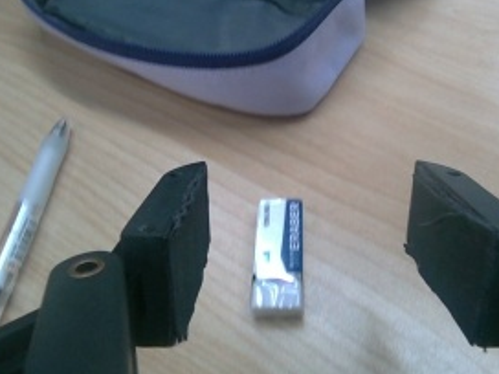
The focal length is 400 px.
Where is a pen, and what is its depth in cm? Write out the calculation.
Location: (21, 224)
Edge pixels: (4, 231), (32, 245)
Size in pixels = √((32 − 4)² + (245 − 231)²) = 31 px
Actual size ≈ 1.2 cm
Depth = focal length × actual size / size in pixels = 400 × 1.2 / 31 = 15.5 cm
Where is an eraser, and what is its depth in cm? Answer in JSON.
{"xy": [279, 257], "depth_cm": 14.2}
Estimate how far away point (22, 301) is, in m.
0.15
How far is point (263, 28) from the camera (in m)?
0.24
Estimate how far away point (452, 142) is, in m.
0.18
